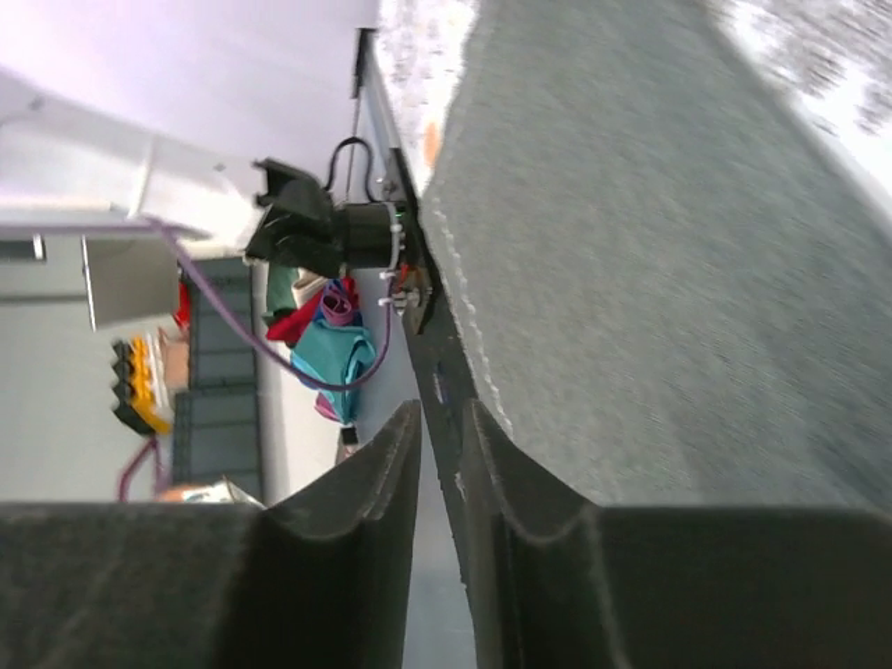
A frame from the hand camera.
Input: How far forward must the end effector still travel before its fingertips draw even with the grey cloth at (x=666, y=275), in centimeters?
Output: 6.5 centimeters
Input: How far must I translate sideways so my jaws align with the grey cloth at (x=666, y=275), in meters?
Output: right: 0.081 meters
